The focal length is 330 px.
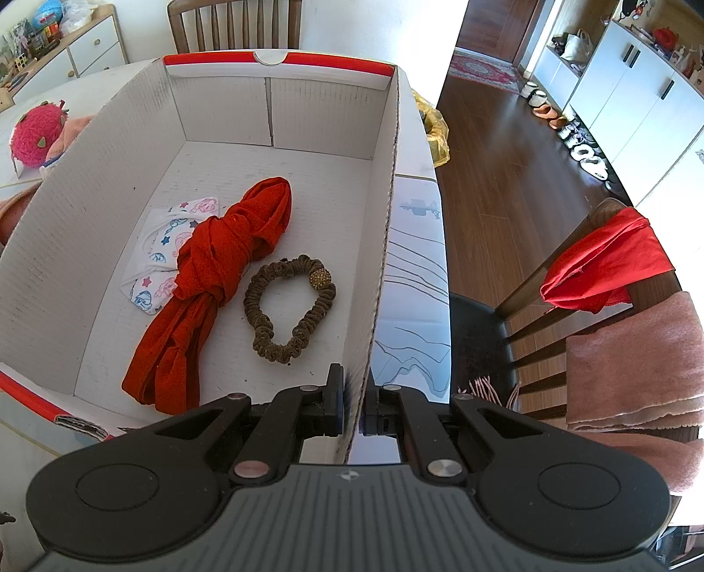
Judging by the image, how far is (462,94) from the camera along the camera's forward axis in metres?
1.730

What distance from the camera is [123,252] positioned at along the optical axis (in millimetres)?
234

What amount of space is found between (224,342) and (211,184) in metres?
0.153

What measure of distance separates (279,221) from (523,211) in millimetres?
1386

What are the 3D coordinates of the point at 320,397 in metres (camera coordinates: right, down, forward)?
(-0.008, 0.031, 0.096)

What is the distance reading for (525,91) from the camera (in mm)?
1849

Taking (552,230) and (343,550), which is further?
(552,230)

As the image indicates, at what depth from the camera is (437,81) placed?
1063 millimetres

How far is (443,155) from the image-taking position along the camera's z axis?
1105mm

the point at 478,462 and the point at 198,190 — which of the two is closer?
the point at 478,462

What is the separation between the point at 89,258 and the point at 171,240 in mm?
73

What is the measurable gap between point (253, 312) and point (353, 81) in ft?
0.635

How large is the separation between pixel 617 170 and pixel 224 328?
2132 millimetres

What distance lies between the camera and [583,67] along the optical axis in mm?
1456

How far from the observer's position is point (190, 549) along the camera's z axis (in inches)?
1.30

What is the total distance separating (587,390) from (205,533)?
47.1cm

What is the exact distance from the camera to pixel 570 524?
0.111ft

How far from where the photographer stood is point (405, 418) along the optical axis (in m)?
0.078

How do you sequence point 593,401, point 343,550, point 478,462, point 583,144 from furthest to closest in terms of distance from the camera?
point 583,144
point 593,401
point 478,462
point 343,550

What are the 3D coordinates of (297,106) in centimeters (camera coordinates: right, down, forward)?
(-4.4, -16.3, 25.2)

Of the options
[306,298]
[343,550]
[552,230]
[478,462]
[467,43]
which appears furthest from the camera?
[467,43]

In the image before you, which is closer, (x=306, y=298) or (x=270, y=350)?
(x=270, y=350)

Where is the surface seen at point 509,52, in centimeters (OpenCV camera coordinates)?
(140.4, -210.4, 204.3)
